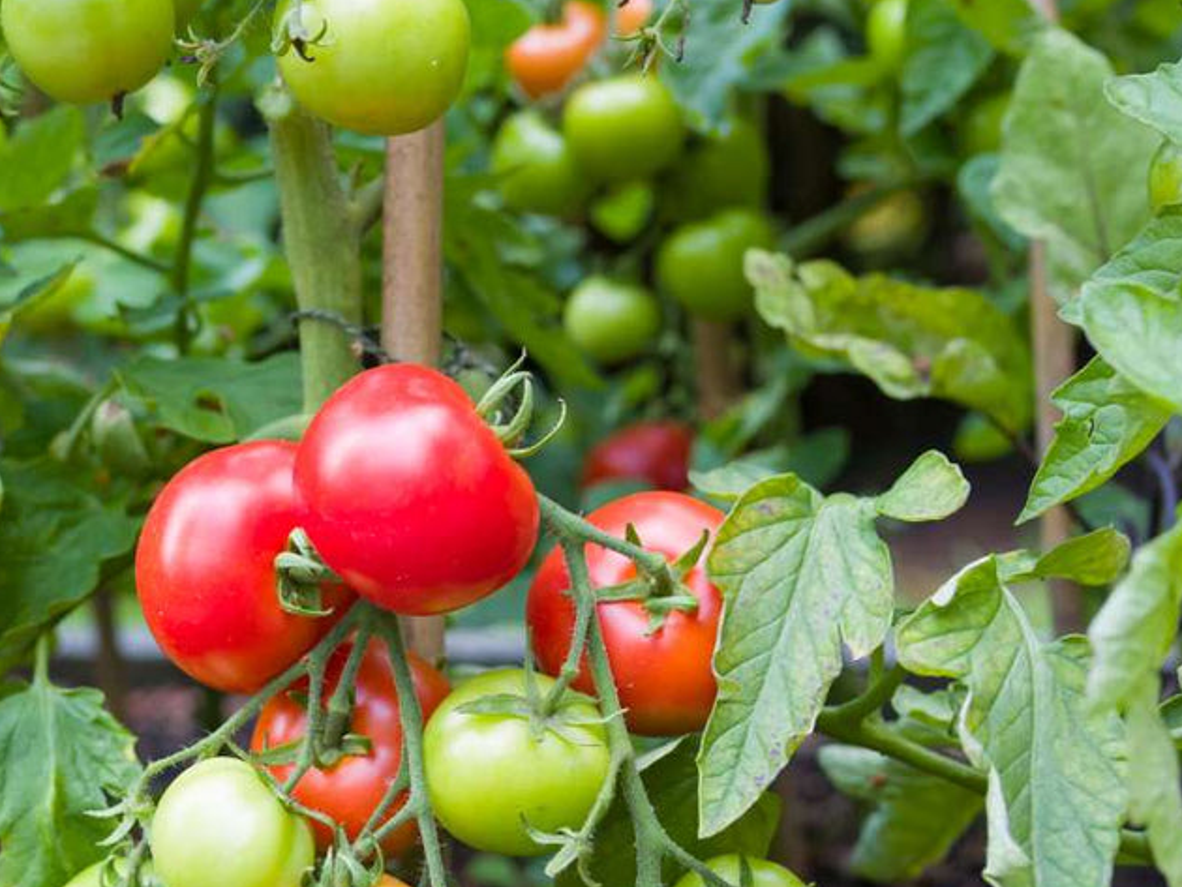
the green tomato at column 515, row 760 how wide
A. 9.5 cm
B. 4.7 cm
B.
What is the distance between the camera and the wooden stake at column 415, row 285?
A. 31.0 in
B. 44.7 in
A.
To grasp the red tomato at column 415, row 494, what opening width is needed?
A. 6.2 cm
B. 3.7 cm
A.
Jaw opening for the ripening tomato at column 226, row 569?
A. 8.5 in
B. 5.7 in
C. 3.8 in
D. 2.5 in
D.
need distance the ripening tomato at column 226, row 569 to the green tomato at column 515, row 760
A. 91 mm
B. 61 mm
A.
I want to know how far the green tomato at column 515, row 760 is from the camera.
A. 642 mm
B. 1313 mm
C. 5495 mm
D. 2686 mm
A.
